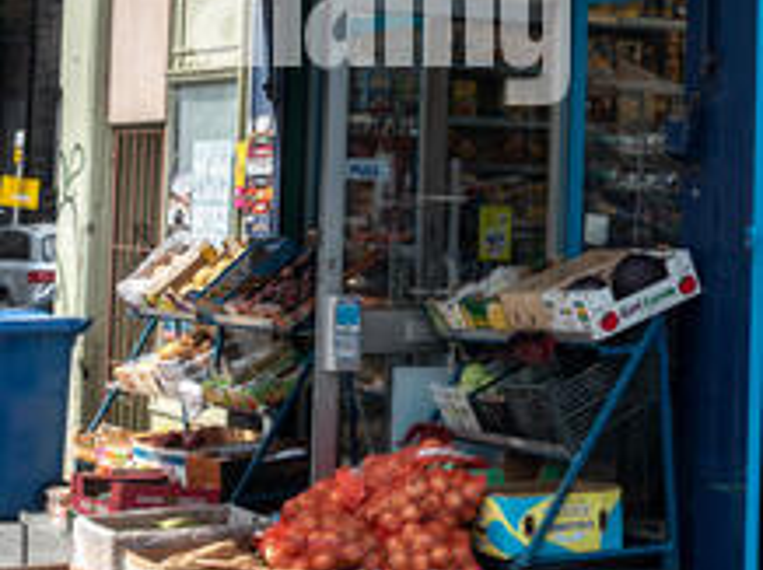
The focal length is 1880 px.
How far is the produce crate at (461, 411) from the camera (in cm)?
752.7
